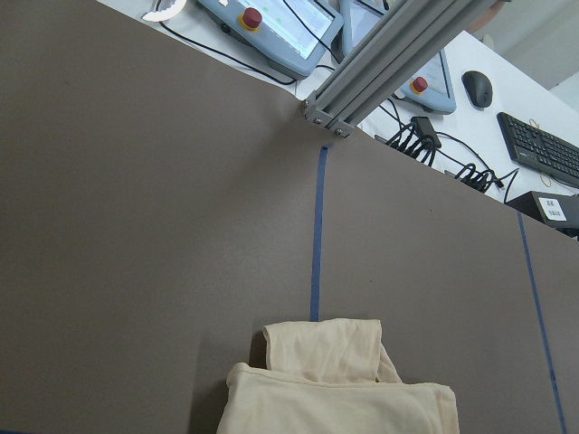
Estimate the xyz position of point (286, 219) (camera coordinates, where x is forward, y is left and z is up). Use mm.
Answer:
(446, 4, 0)

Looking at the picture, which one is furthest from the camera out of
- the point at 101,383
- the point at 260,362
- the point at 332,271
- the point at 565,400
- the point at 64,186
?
the point at 565,400

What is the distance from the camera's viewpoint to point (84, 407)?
0.949 feet

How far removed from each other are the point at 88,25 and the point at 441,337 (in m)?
0.51

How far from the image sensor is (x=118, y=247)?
13.57 inches

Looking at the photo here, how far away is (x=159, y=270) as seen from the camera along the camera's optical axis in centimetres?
35.4

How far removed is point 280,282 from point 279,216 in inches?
2.81

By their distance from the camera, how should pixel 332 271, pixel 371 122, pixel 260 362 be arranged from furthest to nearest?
pixel 371 122, pixel 332 271, pixel 260 362

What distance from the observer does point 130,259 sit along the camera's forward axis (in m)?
0.35

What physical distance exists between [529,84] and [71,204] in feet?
4.39

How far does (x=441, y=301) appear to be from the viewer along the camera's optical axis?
518 mm

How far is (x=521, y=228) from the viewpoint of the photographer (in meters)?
0.69

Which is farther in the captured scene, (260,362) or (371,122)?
(371,122)

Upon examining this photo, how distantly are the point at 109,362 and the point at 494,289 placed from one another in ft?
1.64

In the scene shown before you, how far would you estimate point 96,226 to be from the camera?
1.123 feet

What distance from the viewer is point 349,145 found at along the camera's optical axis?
1.791 ft

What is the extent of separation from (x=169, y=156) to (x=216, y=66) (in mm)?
143

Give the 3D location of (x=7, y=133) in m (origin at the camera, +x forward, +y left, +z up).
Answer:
(0.336, 0.226, 0.069)

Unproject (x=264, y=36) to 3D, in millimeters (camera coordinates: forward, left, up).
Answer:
(666, 40, 290)

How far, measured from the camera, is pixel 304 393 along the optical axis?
1.194ft

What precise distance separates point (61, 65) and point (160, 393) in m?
0.30

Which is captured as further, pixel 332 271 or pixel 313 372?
pixel 332 271

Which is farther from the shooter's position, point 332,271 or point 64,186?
point 332,271
